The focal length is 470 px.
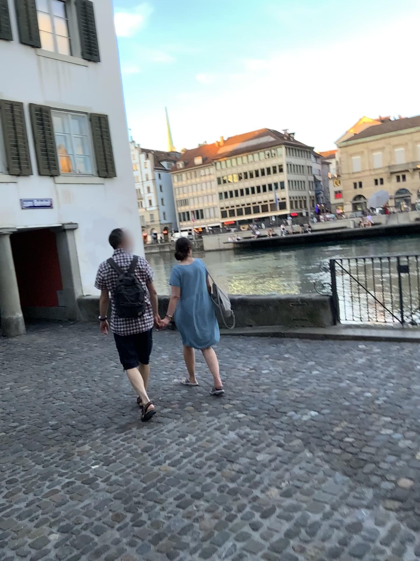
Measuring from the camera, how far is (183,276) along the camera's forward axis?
15.3 feet

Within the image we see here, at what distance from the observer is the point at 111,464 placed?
10.8ft

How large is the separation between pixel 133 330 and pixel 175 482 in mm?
1532

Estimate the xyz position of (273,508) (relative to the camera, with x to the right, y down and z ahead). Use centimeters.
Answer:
(35, 127, 254)

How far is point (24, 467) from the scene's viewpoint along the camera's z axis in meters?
3.37

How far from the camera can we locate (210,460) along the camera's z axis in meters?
3.20

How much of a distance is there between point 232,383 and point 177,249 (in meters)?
1.51

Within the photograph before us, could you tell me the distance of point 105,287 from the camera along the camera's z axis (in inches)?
162

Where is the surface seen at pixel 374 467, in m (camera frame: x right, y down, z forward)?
(1.02, 1.18, 2.88)

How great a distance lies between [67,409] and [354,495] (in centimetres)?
288

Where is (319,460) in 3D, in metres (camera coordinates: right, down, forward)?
(0.72, 1.20, 3.03)

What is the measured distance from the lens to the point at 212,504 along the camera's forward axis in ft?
8.66

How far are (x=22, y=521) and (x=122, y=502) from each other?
1.85ft

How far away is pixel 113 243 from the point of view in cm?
417

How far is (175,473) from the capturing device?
10.0 feet

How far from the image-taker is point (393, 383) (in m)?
4.43

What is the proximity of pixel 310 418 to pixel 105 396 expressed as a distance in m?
2.17
